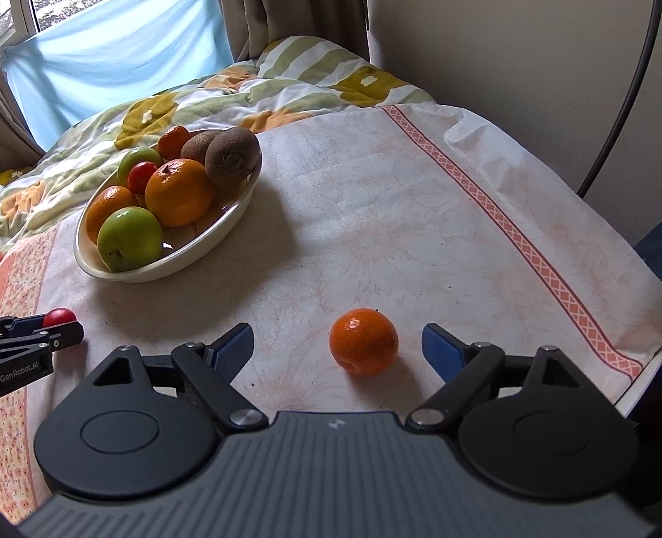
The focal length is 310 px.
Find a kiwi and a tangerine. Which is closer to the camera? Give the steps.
Kiwi: pixel (233, 154), depth ~ 21.1 cm
Tangerine: pixel (362, 337), depth ~ 15.0 cm
Comparison: 15.0 < 21.1
Answer: tangerine
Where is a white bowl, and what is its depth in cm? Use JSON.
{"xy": [201, 243], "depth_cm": 19.9}
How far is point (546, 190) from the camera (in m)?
0.195
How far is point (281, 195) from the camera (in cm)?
27.0
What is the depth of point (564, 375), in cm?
6.7
